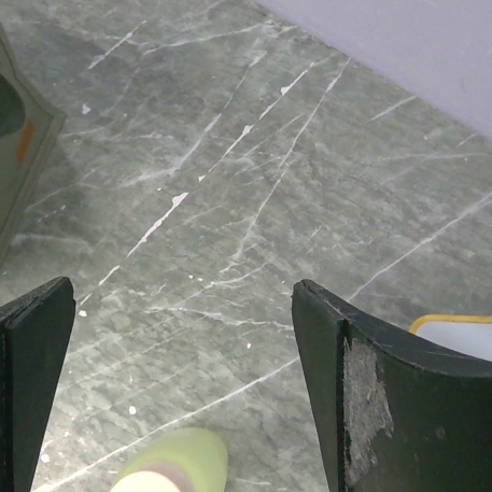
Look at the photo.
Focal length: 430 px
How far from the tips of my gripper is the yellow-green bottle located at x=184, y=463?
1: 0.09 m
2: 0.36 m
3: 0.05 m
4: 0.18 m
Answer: 4
